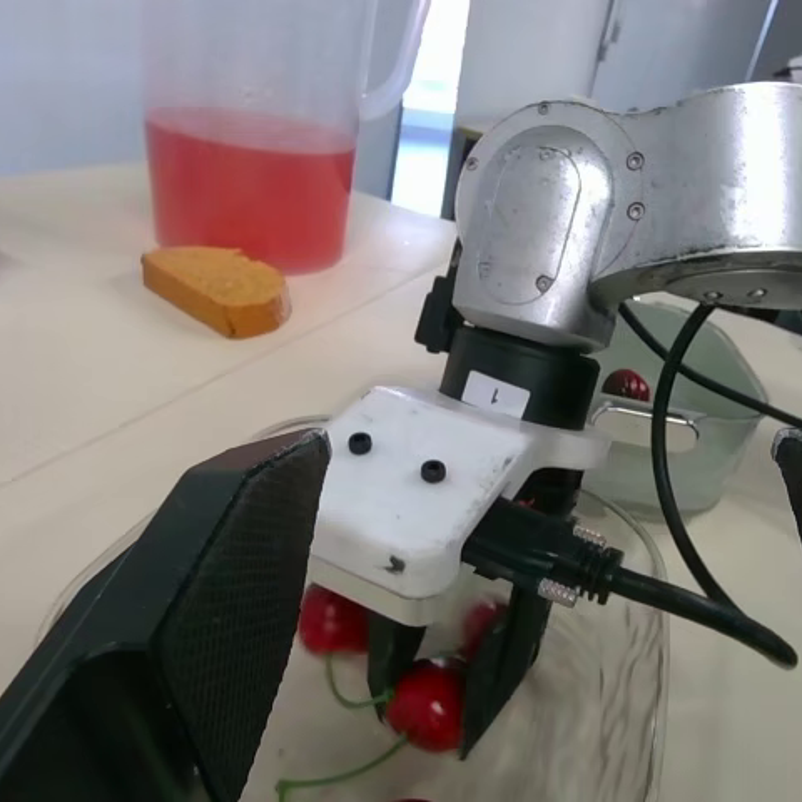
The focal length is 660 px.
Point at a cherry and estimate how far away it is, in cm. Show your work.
Pixel: (423, 710)
Edge pixels: (388, 703), (461, 707)
Span in the image = √((461 - 388)² + (707 - 703)²) = 73 px
True span ≈ 2.6 cm
Depth = focal length · true span / span in the image = 660 · 2.6 / 73 = 23.5 cm
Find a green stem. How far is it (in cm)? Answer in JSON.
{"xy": [361, 769], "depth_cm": 21.4}
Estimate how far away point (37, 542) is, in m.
0.268
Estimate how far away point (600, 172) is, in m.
0.183
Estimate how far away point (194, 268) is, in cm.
47.1
